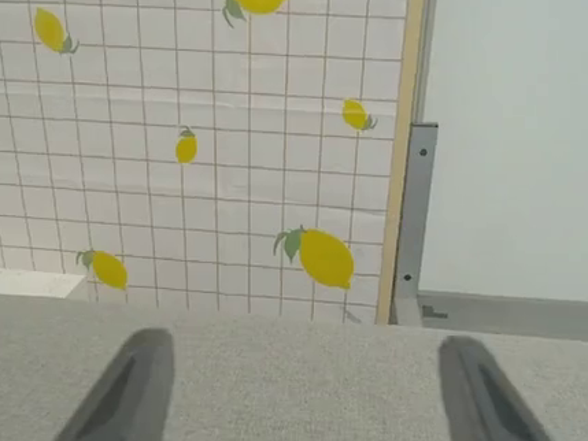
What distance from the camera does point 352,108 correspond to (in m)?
0.92

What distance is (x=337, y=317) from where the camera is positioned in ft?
3.38

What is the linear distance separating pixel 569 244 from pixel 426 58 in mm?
391

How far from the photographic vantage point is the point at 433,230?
3.766 ft

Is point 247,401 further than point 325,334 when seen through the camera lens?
No

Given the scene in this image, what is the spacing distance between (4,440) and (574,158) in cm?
97.2

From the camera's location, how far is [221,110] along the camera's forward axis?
3.089 ft

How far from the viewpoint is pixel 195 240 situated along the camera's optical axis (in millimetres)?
1012

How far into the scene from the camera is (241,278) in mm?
1025

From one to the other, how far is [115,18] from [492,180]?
62.0 cm

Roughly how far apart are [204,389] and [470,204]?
32.26 inches

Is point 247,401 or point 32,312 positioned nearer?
point 247,401

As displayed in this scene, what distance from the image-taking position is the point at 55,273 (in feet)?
3.45

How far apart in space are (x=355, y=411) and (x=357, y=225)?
0.61m

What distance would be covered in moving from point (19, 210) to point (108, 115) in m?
0.21

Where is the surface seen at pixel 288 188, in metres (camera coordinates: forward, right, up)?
(0.969, -0.007, 0.044)

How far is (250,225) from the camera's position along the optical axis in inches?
39.19

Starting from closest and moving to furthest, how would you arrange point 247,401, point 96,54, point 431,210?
point 247,401 → point 96,54 → point 431,210

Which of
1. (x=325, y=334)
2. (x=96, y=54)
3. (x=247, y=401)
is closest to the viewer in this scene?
(x=247, y=401)

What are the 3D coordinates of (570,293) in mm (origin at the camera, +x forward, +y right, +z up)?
(1161, 476, -127)

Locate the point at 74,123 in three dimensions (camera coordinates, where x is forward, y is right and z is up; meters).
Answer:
(0.969, -0.309, 0.135)

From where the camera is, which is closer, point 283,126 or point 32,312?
point 32,312

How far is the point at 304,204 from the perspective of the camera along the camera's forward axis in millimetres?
976
